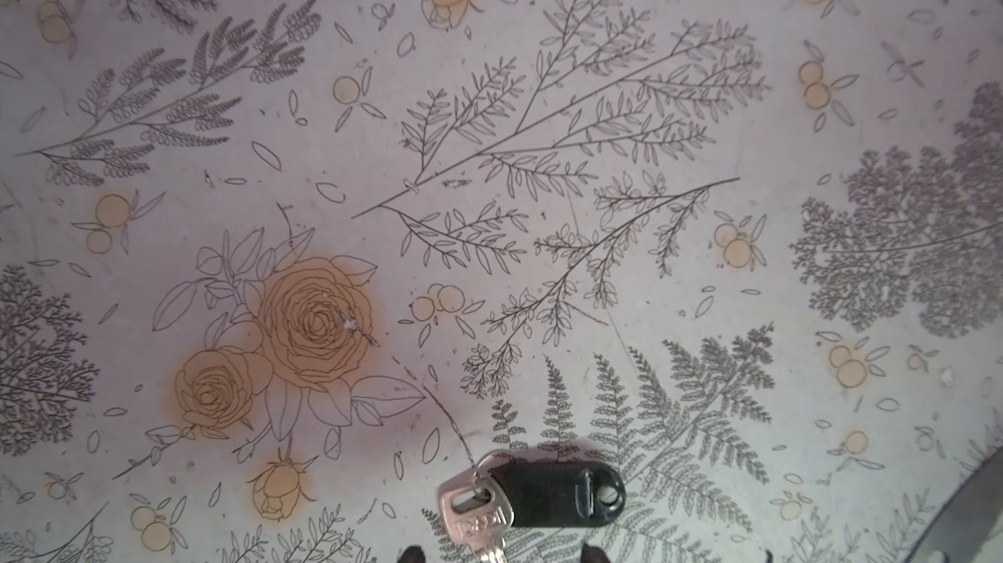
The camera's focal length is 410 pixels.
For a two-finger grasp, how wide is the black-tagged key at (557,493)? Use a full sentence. The width of the black-tagged key at (557,493) is 0.8 in.
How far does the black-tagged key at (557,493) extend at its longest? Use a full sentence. In real life, the black-tagged key at (557,493) is about 1.6 in long.
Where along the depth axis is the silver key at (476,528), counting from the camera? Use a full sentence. The z-distance from the camera to the silver key at (476,528) is 5.7 in.
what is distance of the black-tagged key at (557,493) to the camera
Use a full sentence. The depth of the black-tagged key at (557,493) is 5.6 in.
